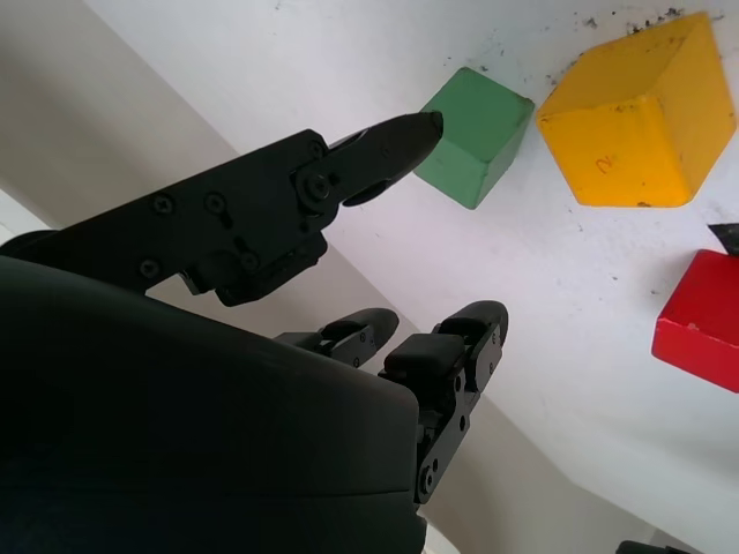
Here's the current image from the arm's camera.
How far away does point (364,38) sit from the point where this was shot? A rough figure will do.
29 cm

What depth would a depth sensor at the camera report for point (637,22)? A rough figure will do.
18 cm

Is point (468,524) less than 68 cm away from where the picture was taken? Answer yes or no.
no

